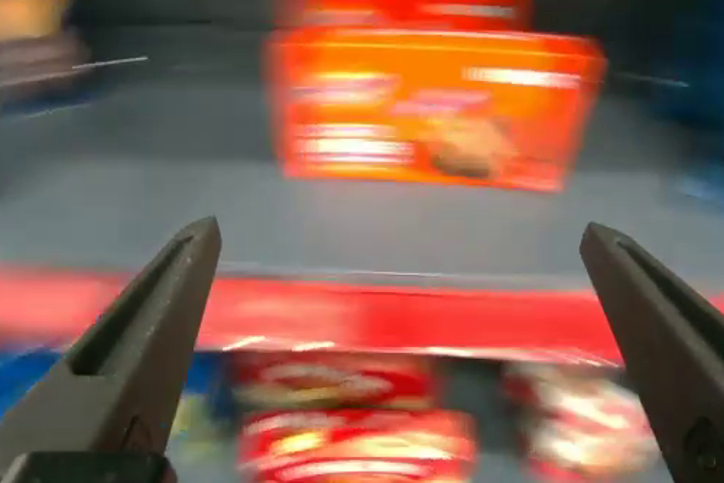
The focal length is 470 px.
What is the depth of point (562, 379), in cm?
53.3
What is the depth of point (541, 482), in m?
0.563
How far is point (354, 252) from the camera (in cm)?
30.4
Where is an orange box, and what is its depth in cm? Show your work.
Pixel: (412, 104)
Endpoints: (430, 181), (438, 32)
Size in the image = √((438 − 430)² + (181 − 32)²) = 149 px
Physical size ≈ 10.7 cm
Depth = focal length × physical size ÷ size in the image = 470 × 10.7 ÷ 149 = 33.8 cm
